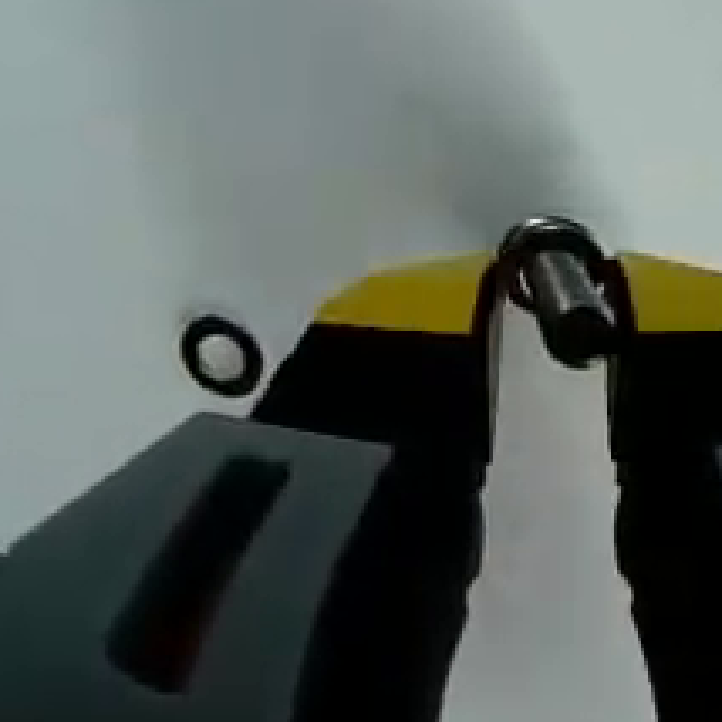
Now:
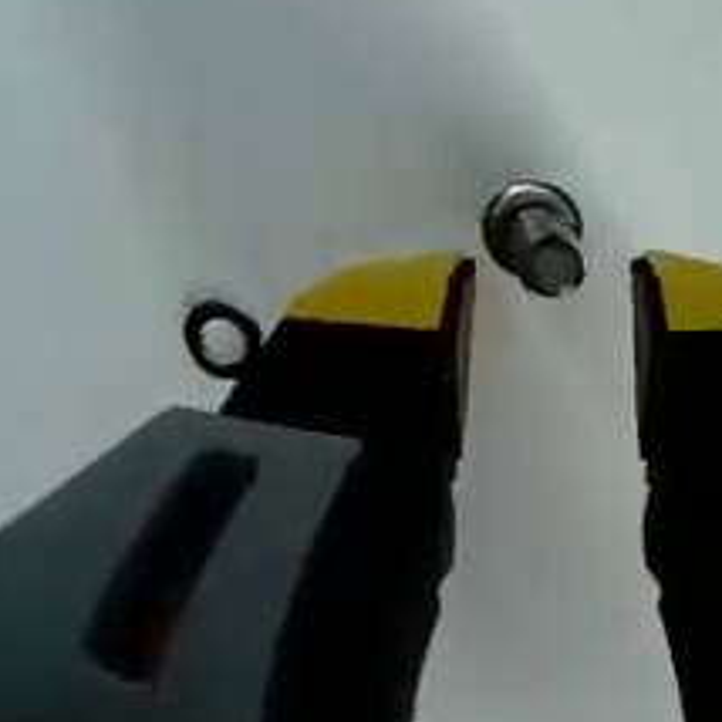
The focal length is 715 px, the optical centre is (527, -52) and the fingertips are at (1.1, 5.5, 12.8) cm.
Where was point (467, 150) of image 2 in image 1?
[484, 164]
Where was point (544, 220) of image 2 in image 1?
[570, 273]
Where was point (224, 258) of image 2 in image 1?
[225, 270]
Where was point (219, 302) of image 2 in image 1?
[218, 317]
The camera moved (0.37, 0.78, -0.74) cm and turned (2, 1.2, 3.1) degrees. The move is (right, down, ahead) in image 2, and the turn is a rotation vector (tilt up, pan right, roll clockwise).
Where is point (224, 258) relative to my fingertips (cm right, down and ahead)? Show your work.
Match in image 1: (225, 270)
Lens distortion: large, but it mostly cancels out here
Corrected for the turn = (225, 270) rotated by (-2, -1.2, -3.1) degrees = (221, 320)
Disparity in y = 320 - 258 = 62 px
Pixels from centre = 320 - (-52) = 372 px
Depth = (focal length * move down - pixels from centre * move ahead) / disparity = (715 * 0.78 - 372 * (-0.74)) / 62 = (557.7 - (-275.28)) / 62 = 832.98 / 62 = 13.4 cm
Right of the camera: about -6.6 cm
Down from the camera: about 6.7 cm
From the fingertips = (right, down, depth) - fingertips = (-6.6, 6.7, 13.4) - (1.1, 5.5, 12.8) = (-7.7, 1.2, 0.6) cm
Between the fingers? no
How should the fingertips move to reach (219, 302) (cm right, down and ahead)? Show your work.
Match in image 1: (218, 317)
Lens distortion: too large to triangulate
Depth by eye: about 13.4 cm
Right of the camera: about -6.9 cm
Down from the camera: about 7.9 cm
From the fingertips = (right, down, depth) - fingertips = (-6.9, 7.9, 13.4) - (1.1, 5.5, 12.8) = (-8.0, 2.4, 0.6) cm
Between the fingers? no
